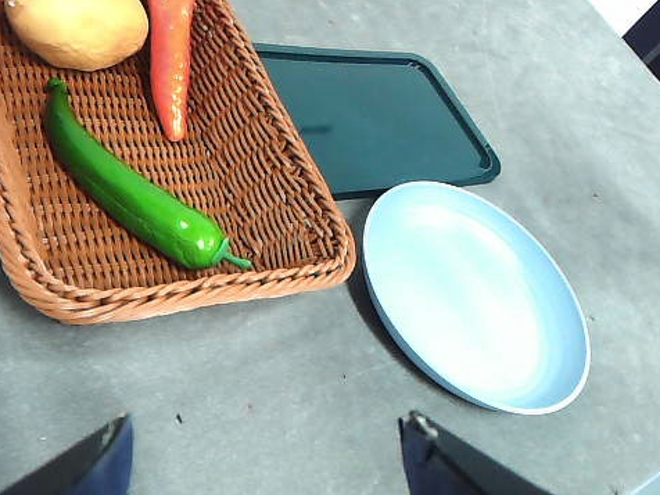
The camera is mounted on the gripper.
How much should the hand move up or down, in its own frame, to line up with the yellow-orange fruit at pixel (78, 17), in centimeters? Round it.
10 cm up
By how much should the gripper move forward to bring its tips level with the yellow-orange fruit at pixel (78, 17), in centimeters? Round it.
Approx. 30 cm
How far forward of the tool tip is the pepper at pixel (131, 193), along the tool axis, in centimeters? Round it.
Approx. 24 cm
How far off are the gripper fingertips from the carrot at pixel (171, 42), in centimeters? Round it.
Approx. 35 cm
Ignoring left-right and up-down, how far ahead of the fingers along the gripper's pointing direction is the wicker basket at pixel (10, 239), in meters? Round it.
Approx. 0.16 m
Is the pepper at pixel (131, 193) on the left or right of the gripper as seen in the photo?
Left
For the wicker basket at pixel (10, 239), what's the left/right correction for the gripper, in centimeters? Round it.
12 cm left
